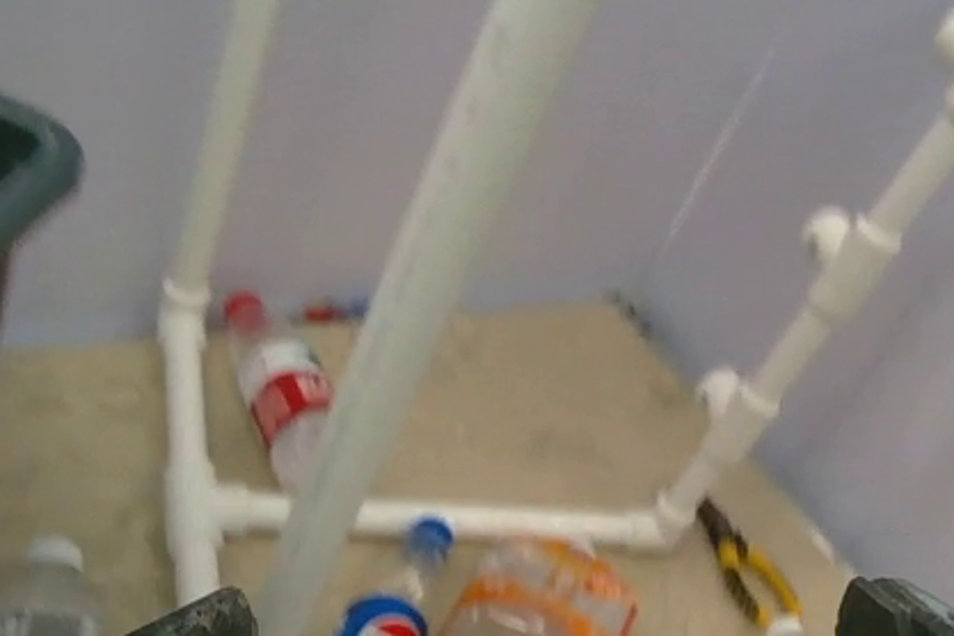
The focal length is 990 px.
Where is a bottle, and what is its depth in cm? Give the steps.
Position in the image: (275, 362)
Edge pixels: (245, 400), (321, 368)
Apparent size = sqrt((321 - 245)^2 + (400 - 368)^2) = 82 px
Real size ≈ 5.6 cm
Depth = focal length * real size / apparent size = 990 * 5.6 / 82 = 67.6 cm
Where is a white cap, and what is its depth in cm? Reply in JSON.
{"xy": [53, 550], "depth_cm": 54.2}
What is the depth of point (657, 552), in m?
0.825
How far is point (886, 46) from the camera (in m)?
0.874
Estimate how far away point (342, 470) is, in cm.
36.2
